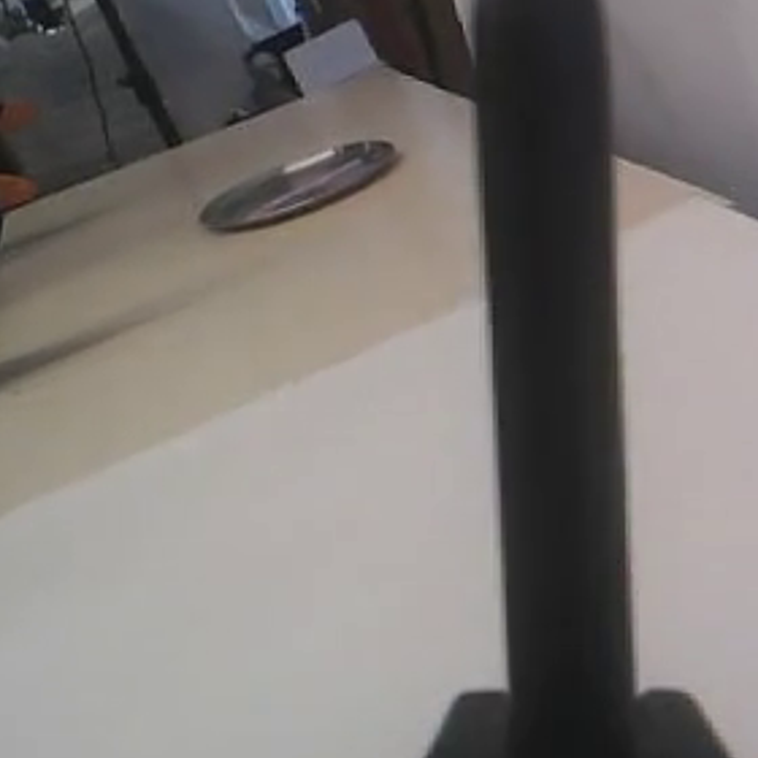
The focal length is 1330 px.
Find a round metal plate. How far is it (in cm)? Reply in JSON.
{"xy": [301, 185], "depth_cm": 177.4}
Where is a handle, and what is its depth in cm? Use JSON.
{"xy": [553, 337], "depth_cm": 9.2}
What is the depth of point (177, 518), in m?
0.929
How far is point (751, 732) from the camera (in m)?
0.542
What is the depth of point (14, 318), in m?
1.652
